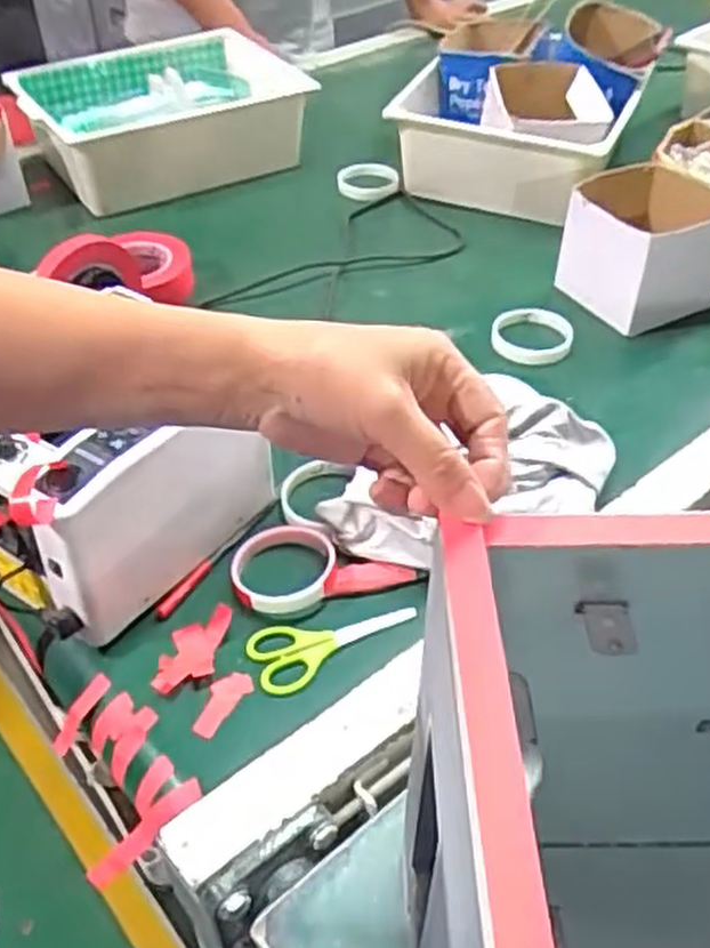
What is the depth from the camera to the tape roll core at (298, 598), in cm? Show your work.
Edges: (230, 566), (335, 566)
Physical span across the line of sight ≈ 8.4 cm
Span in pixels = 335 - 230 = 105 px
Focal length ≈ 900 px
Distance from the camera = focal length * physical span / span in pixels = 900 * 8.4 / 105 = 72.0 cm
